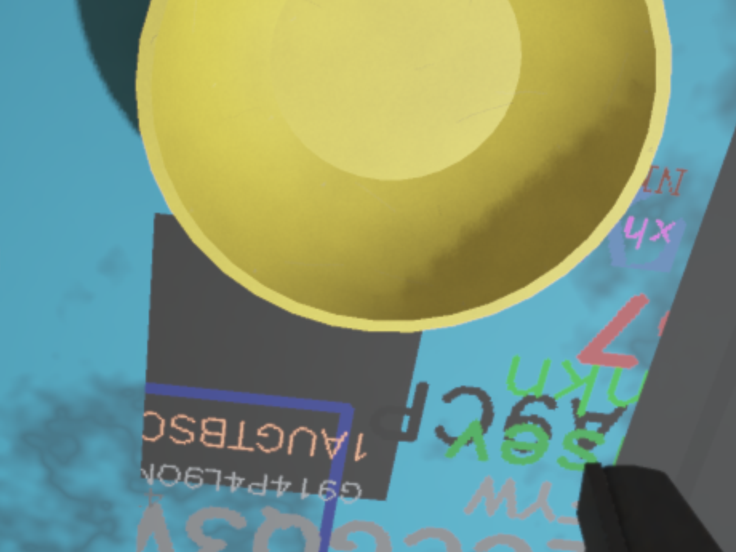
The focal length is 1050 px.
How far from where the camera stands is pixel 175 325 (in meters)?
0.28

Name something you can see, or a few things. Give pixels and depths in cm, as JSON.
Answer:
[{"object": "bowl", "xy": [402, 108], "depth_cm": 24.6}]

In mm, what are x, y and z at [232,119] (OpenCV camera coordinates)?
(-30, -35, 238)

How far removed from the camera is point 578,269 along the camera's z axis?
27.4cm

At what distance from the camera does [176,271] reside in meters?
0.27

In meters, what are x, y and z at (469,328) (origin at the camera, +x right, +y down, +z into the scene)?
(0.027, 0.014, 0.282)

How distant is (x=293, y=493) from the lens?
1.013 feet

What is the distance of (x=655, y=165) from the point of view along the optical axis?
26.0cm

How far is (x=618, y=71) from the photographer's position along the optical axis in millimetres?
225

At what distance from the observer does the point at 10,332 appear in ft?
0.91

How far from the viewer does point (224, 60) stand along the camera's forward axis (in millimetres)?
231

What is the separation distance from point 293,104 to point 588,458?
13.7 centimetres

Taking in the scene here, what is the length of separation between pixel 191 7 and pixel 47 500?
0.16m

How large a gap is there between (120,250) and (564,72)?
4.59 inches
